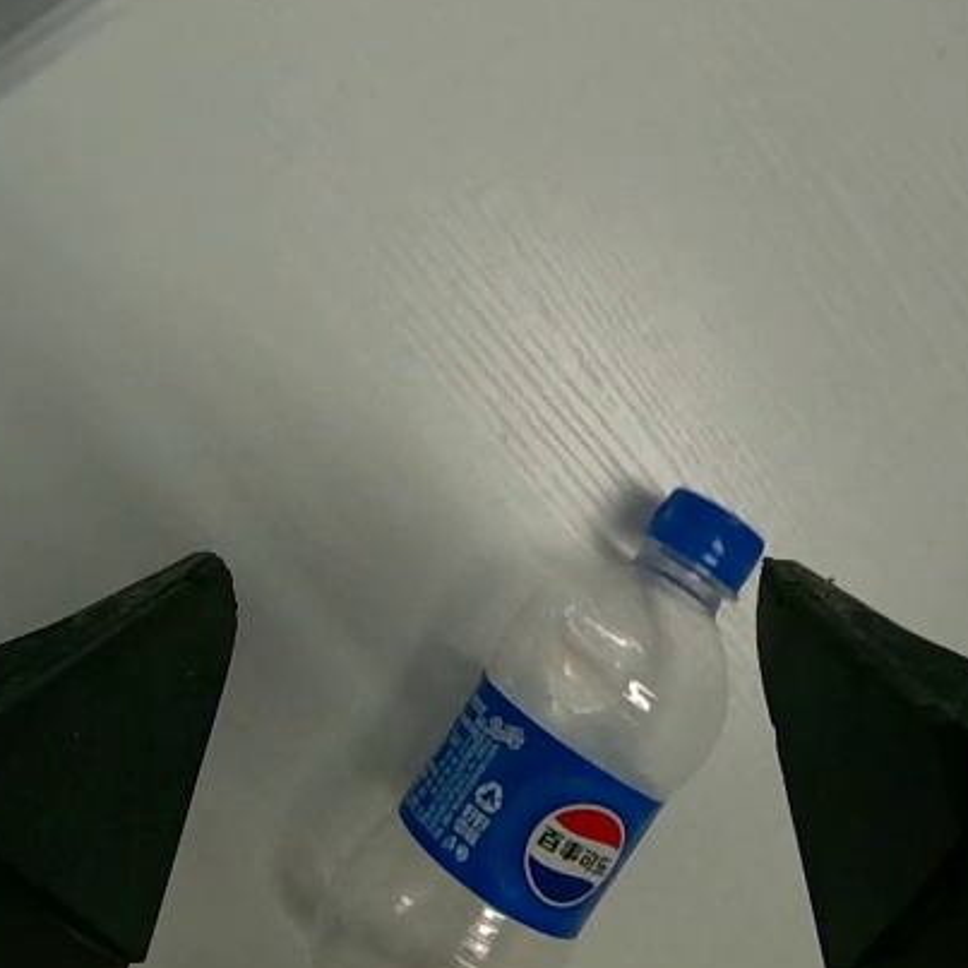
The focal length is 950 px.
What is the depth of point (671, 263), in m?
0.279
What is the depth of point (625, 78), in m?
0.276
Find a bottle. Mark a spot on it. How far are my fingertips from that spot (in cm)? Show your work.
Where the fingertips would meet: at (490, 579), depth ≈ 14.9 cm
Bottle: at (450, 921), depth ≈ 22.6 cm
Ahead = object depth - fingertip depth = 22.6 - 14.9 = 7.7 cm
Right of the fingertips ≈ -1.3 cm
Down from the fingertips ≈ 9.1 cm
Total distance = √(ahead² + right² + down²) = √(7.7² + (-1.3)² + 9.1²) = 12.0 cm
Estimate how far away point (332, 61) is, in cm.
26.6
